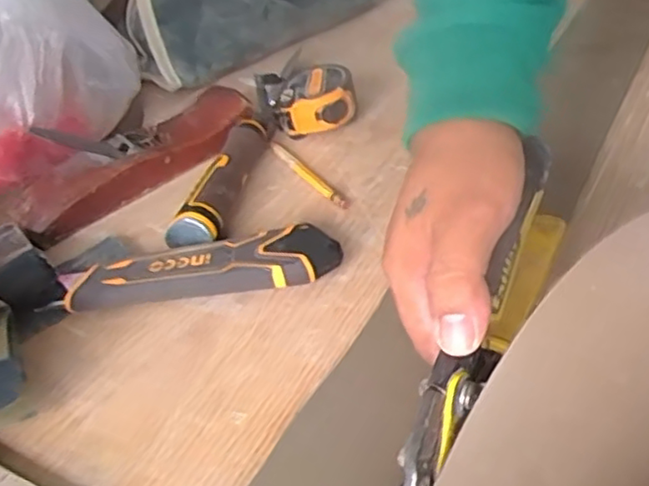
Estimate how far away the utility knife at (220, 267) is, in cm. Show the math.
Edge pixels: (64, 302), (341, 246)
Actual size across the view ~ 17.6 cm
Apparent size = sqrt((341 - 64)**2 + (302 - 246)**2) = 283 px
Focal length ~ 660 px
Distance from the camera = focal length * actual size / apparent size = 660 * 17.6 / 283 = 41.0 cm
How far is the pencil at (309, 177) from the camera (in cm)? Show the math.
Edge pixels: (270, 142), (347, 207)
Actual size across the view ~ 7.5 cm
Apparent size = sqrt((347 - 270)**2 + (207 - 142)**2) = 101 px
Distance from the camera = focal length * actual size / apparent size = 660 * 7.5 / 101 = 49.0 cm
